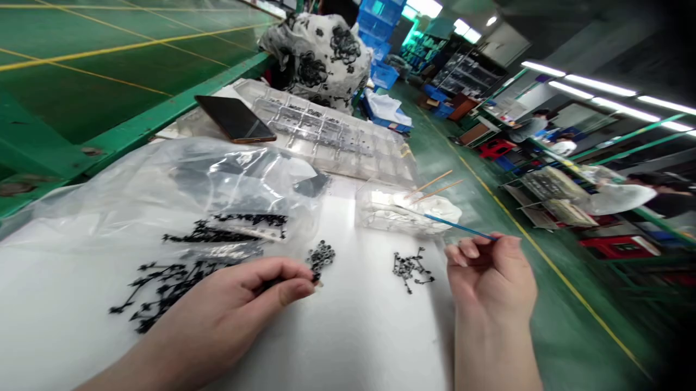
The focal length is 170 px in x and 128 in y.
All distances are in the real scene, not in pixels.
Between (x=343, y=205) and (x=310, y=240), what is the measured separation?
0.121 metres

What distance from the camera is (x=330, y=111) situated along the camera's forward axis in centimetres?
58.4

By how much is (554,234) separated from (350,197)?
5.174 m

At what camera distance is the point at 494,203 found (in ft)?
9.102

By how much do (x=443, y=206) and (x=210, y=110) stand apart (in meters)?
0.521

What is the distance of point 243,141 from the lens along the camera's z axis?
0.924ft

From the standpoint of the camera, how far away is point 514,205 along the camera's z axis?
3079 mm

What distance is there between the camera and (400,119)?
1424 millimetres

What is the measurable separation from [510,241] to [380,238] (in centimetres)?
18.4

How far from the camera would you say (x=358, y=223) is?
322 millimetres

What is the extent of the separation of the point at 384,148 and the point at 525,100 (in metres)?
5.761

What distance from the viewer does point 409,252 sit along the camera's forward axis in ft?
1.069

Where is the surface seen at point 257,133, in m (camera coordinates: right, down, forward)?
(-0.165, -0.154, 0.315)

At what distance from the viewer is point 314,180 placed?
11.90 inches

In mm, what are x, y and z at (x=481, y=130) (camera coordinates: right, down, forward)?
(2850, -1783, 3512)

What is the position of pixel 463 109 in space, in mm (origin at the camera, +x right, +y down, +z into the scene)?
(2866, -2763, 4066)

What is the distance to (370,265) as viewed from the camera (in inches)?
10.89
